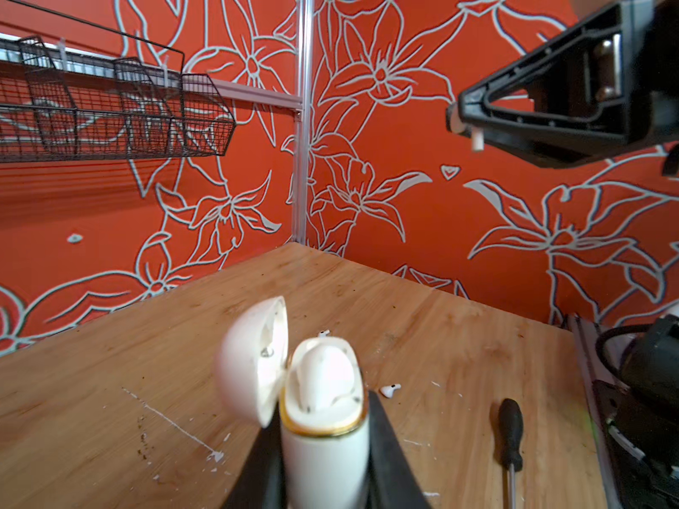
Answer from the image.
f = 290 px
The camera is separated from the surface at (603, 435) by 382 mm.
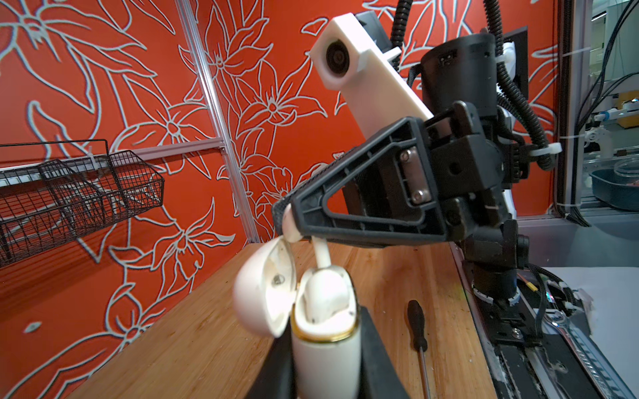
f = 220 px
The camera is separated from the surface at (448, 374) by 308 mm.
